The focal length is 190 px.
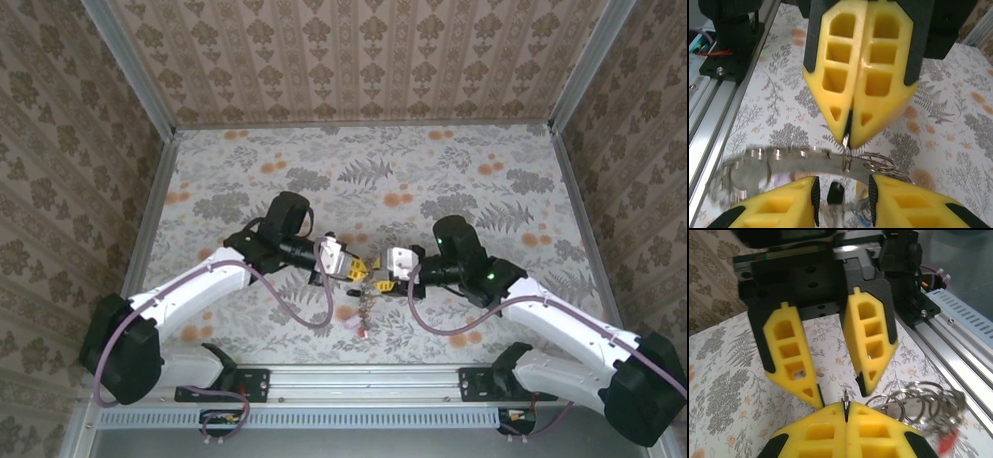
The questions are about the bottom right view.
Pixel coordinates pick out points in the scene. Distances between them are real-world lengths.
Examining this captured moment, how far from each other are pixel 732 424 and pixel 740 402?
0.138 ft

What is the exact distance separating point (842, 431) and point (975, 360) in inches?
11.91

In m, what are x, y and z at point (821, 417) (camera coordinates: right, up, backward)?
(-0.008, -0.030, -0.075)

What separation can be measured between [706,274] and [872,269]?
0.656m

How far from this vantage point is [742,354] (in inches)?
18.69

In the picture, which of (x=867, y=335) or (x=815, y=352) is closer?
(x=867, y=335)

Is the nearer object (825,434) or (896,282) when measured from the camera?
(825,434)

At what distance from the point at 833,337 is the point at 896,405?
0.693 feet

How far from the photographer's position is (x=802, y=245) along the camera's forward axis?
112mm

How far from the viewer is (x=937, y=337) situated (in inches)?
13.10

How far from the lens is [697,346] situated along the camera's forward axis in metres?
0.574

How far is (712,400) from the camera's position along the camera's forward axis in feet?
1.324

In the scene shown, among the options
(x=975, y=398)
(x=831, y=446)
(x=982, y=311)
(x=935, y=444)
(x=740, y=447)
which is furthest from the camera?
(x=982, y=311)

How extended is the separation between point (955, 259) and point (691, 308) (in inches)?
32.18

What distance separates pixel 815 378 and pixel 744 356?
425 millimetres

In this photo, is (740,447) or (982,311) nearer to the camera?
(740,447)

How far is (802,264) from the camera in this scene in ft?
0.351

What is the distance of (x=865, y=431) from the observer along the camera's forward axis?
0.072 m

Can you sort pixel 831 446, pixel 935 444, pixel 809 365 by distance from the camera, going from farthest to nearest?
pixel 935 444 → pixel 809 365 → pixel 831 446

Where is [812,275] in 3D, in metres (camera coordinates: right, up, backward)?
(-0.017, 0.042, -0.114)

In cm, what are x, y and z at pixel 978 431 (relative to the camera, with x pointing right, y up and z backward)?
(17.1, -10.9, -22.7)

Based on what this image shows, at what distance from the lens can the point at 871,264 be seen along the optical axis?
0.361 feet

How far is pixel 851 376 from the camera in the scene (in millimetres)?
334
